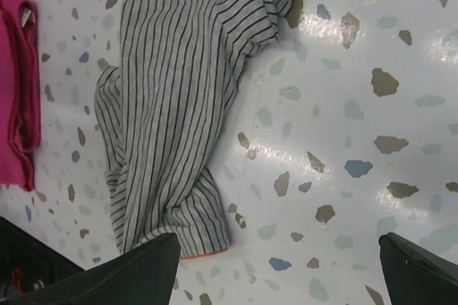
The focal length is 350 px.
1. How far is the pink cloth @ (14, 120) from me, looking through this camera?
Approximately 14.7 in
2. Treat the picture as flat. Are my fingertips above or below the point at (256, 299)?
Above
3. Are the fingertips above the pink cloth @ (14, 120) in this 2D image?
No
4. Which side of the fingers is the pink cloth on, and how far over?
Left by 11.2 in
